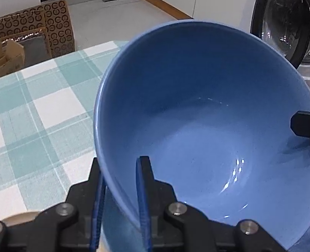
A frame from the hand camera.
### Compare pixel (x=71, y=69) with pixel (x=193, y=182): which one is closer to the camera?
That's pixel (x=193, y=182).

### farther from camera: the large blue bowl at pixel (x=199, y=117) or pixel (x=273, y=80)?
The large blue bowl at pixel (x=199, y=117) lies farther out.

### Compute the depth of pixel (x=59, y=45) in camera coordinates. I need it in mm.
Around 1066 mm.

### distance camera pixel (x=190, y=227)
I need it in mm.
Estimated at 74 mm.

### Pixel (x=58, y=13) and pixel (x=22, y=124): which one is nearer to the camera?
Pretty sure it's pixel (x=22, y=124).

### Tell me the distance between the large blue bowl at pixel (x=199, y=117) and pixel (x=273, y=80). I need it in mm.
They're about 75 mm apart.

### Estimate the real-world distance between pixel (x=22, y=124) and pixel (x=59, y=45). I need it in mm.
Around 863 mm.

